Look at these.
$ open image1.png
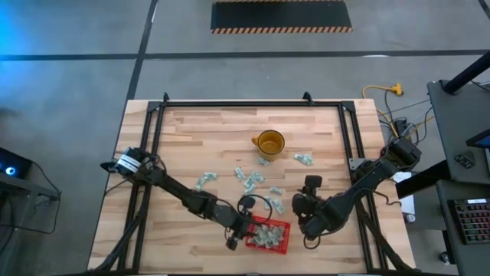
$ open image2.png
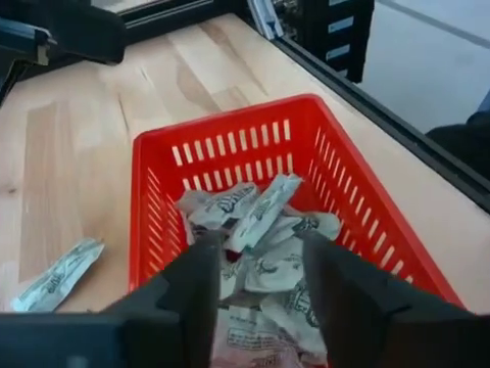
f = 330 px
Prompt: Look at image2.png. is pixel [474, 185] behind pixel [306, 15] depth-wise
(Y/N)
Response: N.

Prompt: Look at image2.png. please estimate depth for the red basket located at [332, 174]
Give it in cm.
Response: Approximately 18.5 centimetres.

